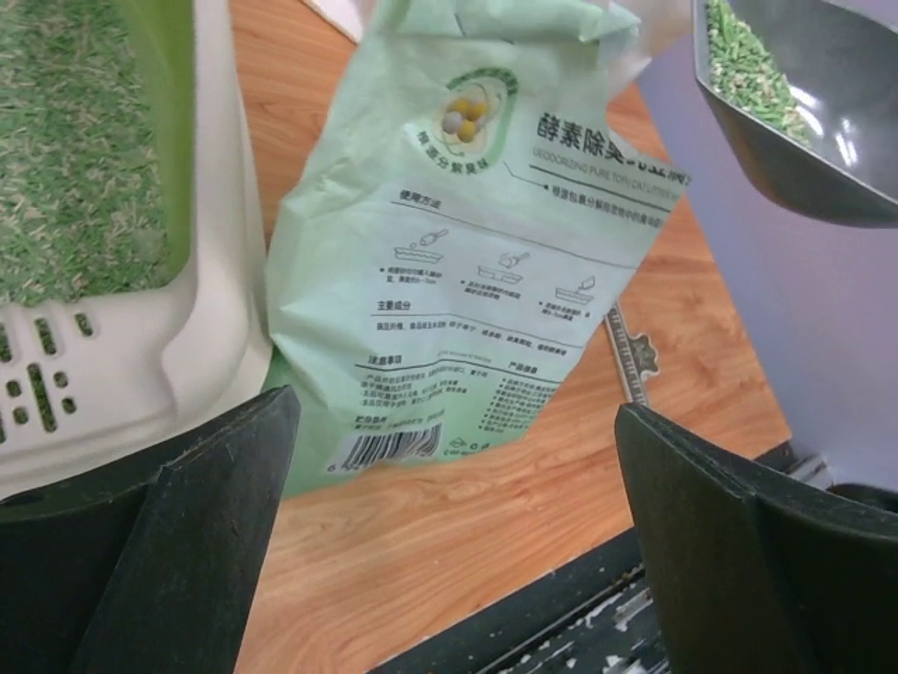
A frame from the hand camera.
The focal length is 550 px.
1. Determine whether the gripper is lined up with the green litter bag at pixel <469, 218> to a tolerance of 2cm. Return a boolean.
false
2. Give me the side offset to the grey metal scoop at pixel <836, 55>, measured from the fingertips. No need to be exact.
14cm right to line up with the grey metal scoop at pixel <836, 55>.
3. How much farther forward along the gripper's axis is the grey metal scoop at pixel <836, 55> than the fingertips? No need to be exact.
Approx. 14cm.
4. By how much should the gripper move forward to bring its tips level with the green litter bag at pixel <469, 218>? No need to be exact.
Roughly 13cm ahead of the tips.
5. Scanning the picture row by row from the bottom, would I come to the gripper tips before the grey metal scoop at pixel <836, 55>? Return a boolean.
True.
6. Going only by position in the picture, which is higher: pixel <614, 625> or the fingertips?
In the picture, the fingertips appear higher than pixel <614, 625>.
